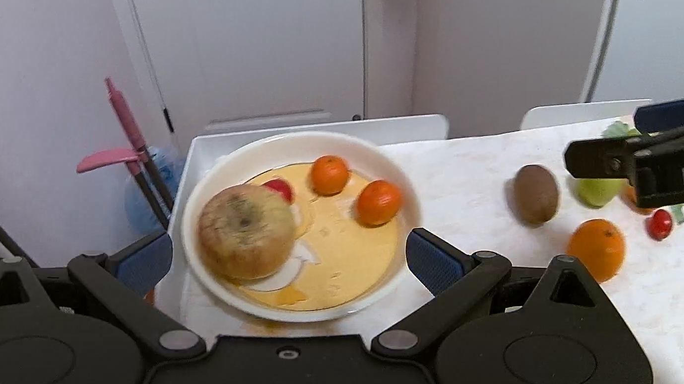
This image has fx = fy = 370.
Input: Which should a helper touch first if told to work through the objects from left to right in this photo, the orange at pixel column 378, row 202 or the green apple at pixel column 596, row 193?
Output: the orange
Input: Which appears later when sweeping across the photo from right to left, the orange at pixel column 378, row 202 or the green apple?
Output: the orange
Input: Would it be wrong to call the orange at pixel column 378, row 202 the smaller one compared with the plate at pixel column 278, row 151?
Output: no
